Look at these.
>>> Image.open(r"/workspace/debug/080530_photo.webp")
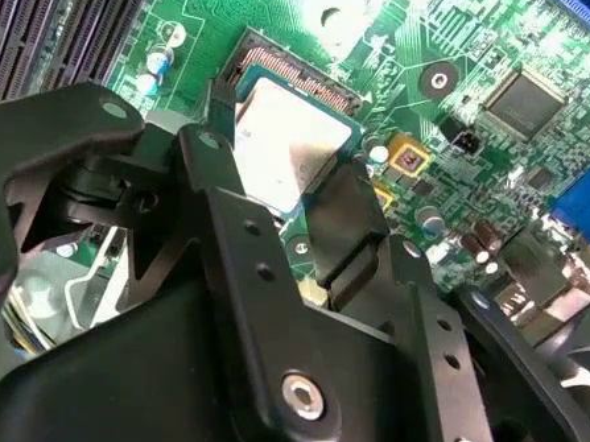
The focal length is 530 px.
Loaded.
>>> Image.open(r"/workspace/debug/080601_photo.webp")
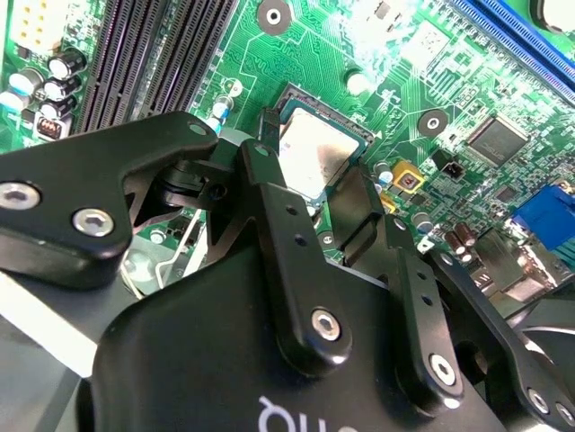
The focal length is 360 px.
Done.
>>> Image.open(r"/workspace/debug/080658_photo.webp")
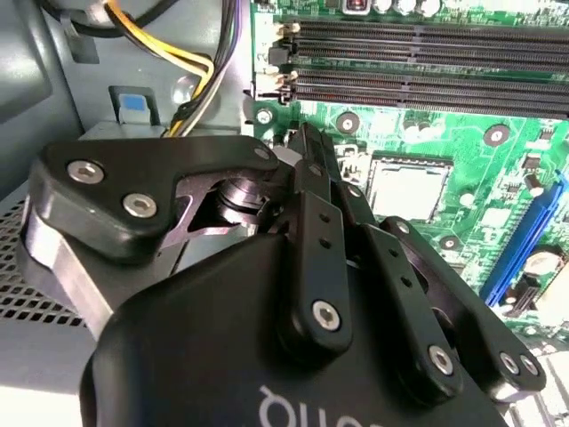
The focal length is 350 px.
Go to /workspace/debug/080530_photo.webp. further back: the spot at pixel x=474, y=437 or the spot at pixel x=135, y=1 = spot at pixel x=135, y=1
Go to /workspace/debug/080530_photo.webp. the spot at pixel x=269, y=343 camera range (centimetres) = 7.2
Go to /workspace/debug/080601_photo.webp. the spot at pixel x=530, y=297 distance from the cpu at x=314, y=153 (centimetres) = 11.7
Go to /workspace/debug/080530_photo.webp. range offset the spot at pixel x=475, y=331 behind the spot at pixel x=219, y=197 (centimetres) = 3.2
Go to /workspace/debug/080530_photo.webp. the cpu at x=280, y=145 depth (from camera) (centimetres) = 15.4
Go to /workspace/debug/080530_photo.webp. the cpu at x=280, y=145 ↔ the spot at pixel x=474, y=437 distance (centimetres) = 9.6
